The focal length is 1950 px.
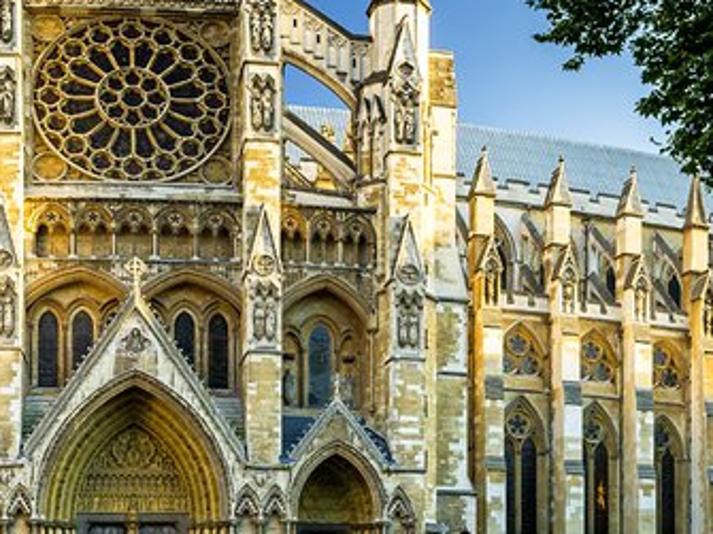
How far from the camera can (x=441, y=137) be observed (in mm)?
62094

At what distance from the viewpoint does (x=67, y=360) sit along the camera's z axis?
58422 millimetres

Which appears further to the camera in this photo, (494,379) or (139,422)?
(494,379)

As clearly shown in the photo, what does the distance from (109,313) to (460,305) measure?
11.0m

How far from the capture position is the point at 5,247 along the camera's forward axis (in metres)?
55.5

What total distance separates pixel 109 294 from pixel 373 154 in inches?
356

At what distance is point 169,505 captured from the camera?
58262 millimetres

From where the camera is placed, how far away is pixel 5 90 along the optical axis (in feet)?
186

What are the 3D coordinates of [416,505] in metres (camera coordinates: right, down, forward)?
(1.74, 6.96, 57.44)

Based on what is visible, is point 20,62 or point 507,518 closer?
point 20,62

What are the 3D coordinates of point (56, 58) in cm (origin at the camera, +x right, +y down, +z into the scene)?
(-909, -632, 5915)

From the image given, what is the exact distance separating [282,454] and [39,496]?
7.04 meters

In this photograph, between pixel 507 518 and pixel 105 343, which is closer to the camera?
pixel 105 343

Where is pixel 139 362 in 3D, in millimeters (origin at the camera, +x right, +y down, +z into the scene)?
(-6191, 2726, 56062)

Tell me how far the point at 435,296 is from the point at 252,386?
23.8ft

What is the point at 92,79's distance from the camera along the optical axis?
195 ft

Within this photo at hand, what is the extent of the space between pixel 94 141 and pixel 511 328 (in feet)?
74.0

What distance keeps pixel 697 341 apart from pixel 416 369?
82.1ft

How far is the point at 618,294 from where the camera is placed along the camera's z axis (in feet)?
259

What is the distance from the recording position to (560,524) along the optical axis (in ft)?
242

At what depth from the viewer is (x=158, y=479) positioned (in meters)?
58.4
